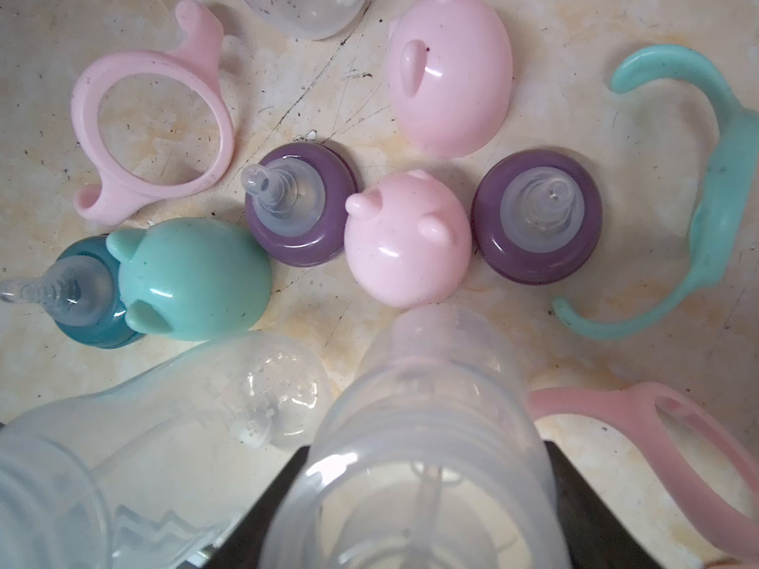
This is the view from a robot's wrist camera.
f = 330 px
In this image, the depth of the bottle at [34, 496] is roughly 0.07 metres.
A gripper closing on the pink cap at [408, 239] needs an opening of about 0.06 metres.
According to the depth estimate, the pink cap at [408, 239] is 0.15 metres from the camera.
